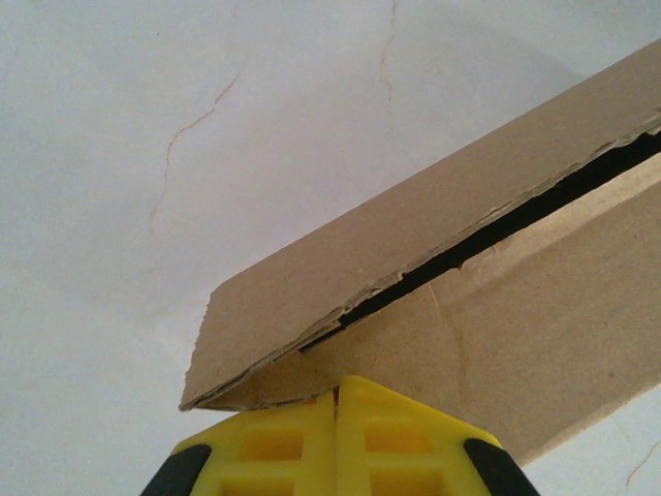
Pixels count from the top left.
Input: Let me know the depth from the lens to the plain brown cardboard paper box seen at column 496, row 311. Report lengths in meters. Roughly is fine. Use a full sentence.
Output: The estimated depth of the plain brown cardboard paper box seen at column 496, row 311 from the camera is 0.11 m.
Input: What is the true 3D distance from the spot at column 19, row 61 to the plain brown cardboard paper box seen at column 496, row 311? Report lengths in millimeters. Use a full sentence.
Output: A string stretched from the spot at column 19, row 61 to the plain brown cardboard paper box seen at column 496, row 311 would measure 372 mm.
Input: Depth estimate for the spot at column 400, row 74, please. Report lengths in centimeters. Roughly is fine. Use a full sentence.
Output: From the viewpoint of this photo, the spot at column 400, row 74 is 28 cm away.
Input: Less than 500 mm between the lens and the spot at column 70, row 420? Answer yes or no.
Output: Yes.
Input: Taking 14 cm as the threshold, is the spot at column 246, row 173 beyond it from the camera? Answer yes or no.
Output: Yes.
